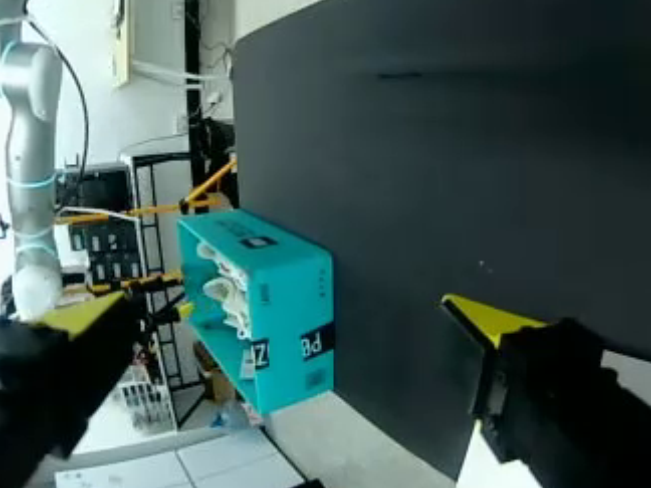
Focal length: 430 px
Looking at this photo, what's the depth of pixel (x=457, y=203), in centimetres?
approx. 47.2 cm
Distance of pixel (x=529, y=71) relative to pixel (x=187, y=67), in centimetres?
approx. 334.1 cm
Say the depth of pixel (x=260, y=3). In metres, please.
approx. 2.208 m
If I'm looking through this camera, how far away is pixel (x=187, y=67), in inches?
approx. 123.3 in
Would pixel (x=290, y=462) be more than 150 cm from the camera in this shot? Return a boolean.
true
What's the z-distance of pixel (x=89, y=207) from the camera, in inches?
approx. 102.7 in
